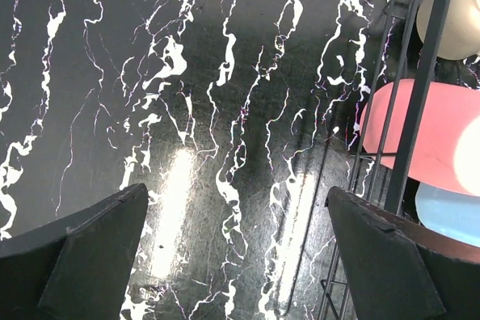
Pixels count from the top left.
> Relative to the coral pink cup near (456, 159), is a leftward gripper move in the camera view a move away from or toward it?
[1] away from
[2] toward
[1]
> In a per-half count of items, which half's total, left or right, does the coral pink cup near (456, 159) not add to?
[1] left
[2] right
[1]
